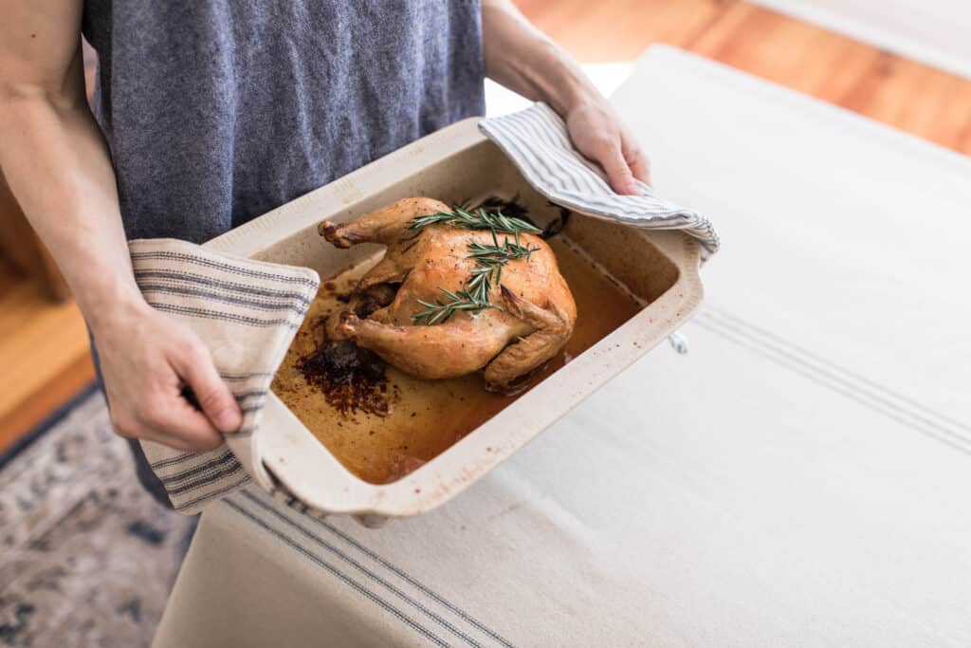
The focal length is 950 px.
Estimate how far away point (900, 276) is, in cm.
91.5
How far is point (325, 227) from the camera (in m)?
0.72
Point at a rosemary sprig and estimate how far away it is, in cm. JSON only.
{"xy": [477, 220], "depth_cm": 74.3}
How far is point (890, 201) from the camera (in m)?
0.98
